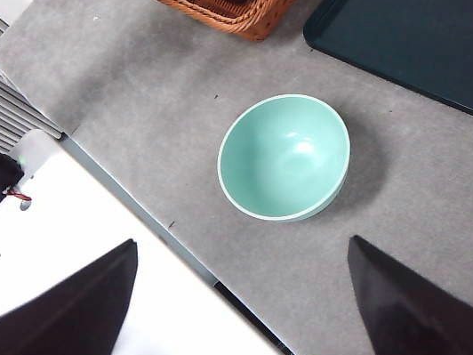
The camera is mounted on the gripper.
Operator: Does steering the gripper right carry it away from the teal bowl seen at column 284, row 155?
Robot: no
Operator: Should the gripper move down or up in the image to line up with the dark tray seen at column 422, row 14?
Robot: up
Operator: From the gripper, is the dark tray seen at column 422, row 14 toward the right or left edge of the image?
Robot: right
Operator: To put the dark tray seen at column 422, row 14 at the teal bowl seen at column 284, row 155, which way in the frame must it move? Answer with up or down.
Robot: down
